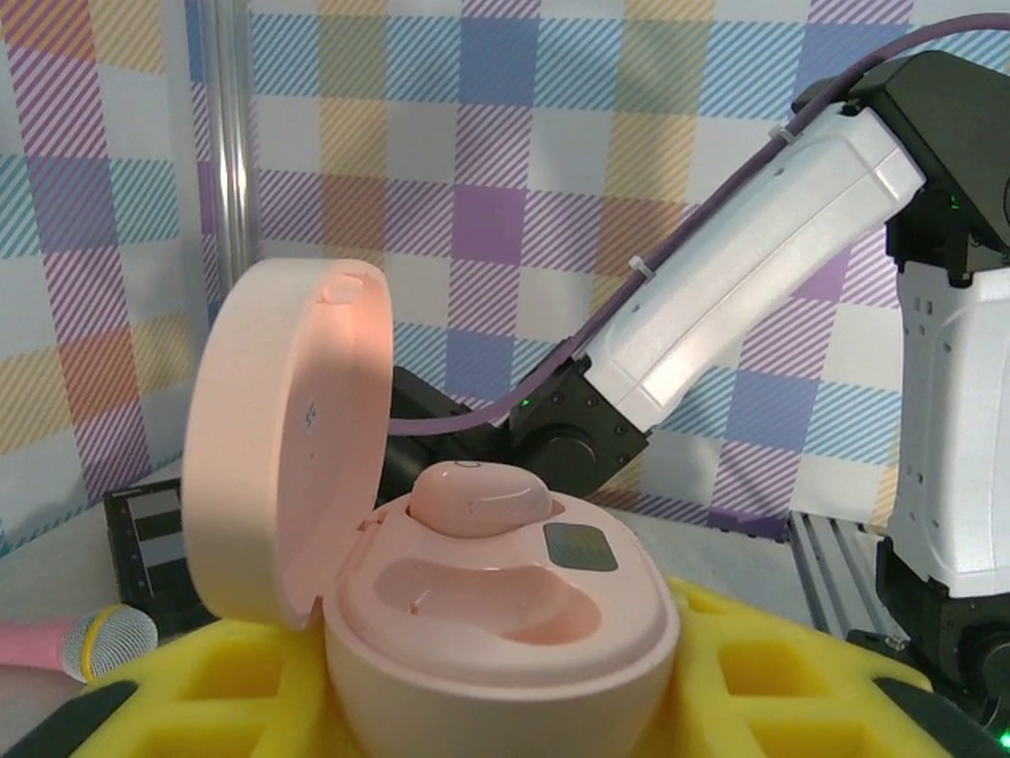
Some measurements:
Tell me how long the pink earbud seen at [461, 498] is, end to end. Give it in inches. 0.8 inches
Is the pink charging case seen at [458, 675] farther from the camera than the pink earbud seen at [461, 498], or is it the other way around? the pink earbud
